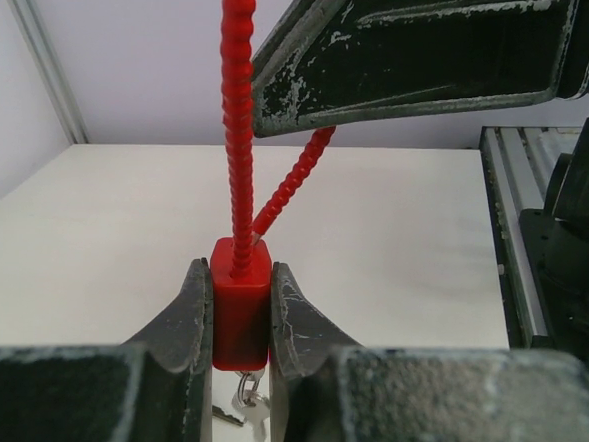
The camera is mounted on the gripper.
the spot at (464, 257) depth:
17.8 in
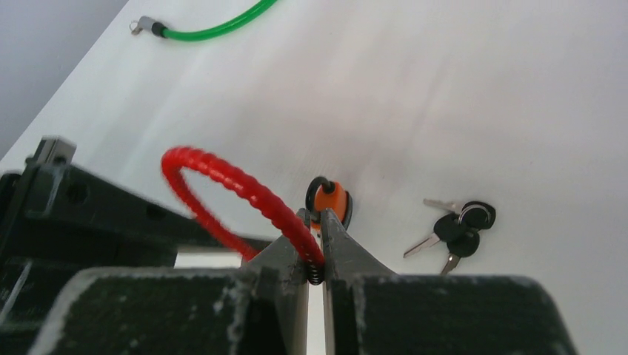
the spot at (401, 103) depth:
12.3 in
